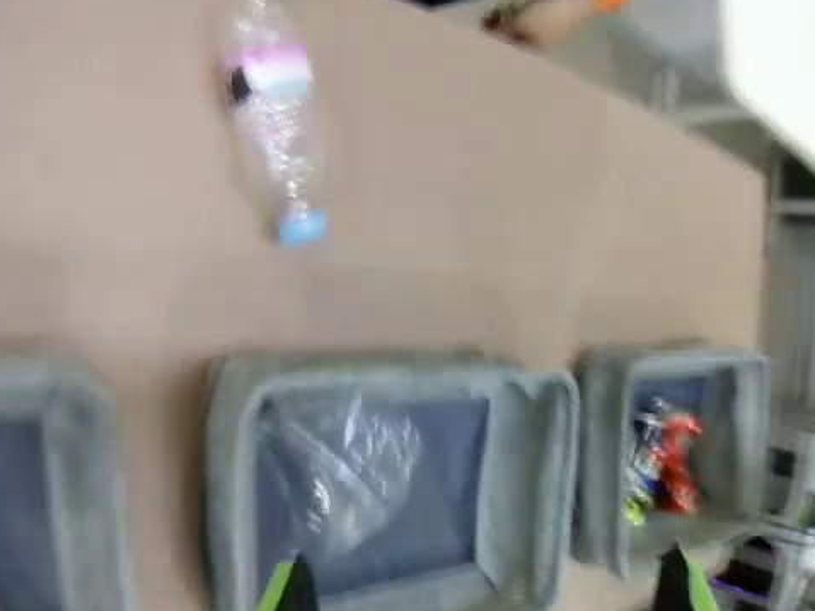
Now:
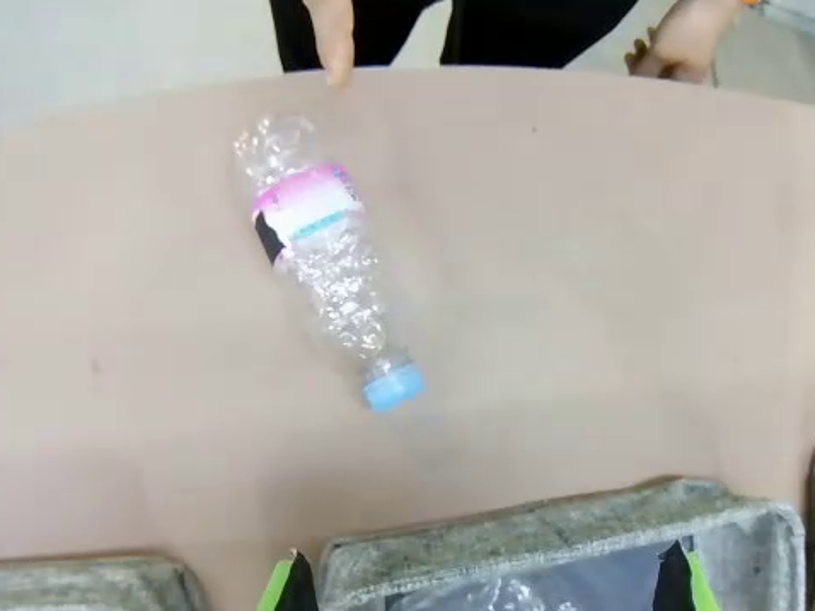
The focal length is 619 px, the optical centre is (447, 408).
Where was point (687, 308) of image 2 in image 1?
[510, 220]
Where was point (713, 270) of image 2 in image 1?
[533, 196]
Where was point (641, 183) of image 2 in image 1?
[495, 119]
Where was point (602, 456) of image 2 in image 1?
[433, 319]
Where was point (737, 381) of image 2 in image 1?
[536, 284]
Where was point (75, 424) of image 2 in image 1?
[21, 221]
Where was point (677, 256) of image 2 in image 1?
[509, 180]
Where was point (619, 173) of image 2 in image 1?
[481, 107]
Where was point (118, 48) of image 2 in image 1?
out of view
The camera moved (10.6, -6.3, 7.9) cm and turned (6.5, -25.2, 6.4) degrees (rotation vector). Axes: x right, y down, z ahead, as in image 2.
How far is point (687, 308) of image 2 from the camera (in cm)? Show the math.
Same point in image 1: (510, 220)
Lens distortion: too large to triangulate
Depth ~ 43.5 cm
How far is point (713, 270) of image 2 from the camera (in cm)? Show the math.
Same point in image 1: (533, 196)
Lens distortion: too large to triangulate
Depth ~ 44.2 cm
